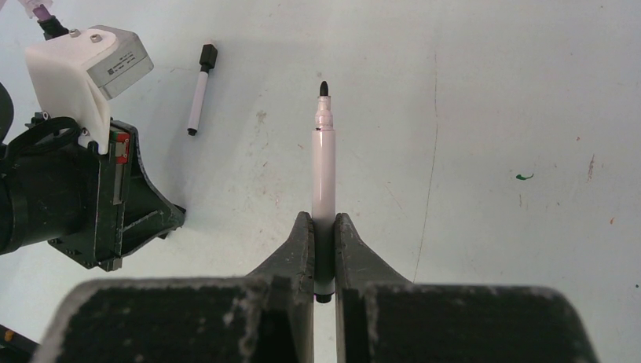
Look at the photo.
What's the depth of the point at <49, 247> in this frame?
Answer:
About 358 millimetres from the camera.
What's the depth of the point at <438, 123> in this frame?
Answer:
About 287 millimetres from the camera.
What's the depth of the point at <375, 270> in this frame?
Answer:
About 85 millimetres from the camera.
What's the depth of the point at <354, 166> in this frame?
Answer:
About 296 millimetres from the camera.
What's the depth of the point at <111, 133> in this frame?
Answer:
About 211 millimetres from the camera.
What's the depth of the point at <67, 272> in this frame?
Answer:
About 342 millimetres from the camera.
